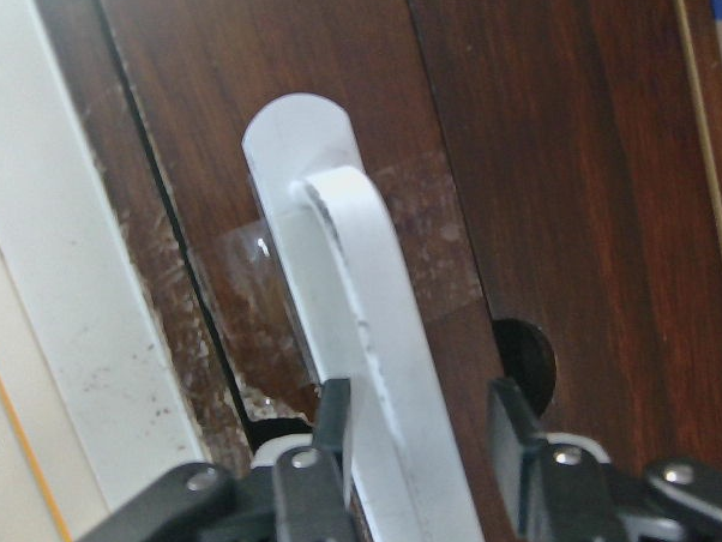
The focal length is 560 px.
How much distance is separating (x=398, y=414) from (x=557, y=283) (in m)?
0.082

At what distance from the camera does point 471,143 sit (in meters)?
0.169

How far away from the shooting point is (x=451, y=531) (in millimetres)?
137

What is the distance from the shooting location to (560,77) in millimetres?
175

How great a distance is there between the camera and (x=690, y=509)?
0.092 metres

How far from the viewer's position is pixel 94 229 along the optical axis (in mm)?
145

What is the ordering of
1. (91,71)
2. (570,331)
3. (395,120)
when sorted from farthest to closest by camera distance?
1. (570,331)
2. (395,120)
3. (91,71)

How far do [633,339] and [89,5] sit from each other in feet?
0.630

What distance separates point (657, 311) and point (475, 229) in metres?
0.077

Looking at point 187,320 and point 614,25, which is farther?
point 614,25

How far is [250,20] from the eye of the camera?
14.6 cm

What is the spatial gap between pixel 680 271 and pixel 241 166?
0.508 feet

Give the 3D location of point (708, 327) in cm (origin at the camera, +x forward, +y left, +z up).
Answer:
(20.1, -12.7, -2.1)

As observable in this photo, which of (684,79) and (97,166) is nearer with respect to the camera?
(97,166)

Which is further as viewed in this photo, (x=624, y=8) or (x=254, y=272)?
(x=624, y=8)

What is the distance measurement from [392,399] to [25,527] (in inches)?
4.04

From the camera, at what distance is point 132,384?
152mm

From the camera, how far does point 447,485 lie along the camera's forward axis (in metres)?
0.135

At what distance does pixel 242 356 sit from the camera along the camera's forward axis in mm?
153

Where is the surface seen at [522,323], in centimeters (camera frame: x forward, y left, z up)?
(18.1, -5.2, -1.7)

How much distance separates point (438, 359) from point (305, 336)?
0.140 ft

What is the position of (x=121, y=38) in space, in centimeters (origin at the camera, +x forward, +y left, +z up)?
(13.9, 5.9, 5.7)

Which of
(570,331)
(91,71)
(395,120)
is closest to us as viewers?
(91,71)
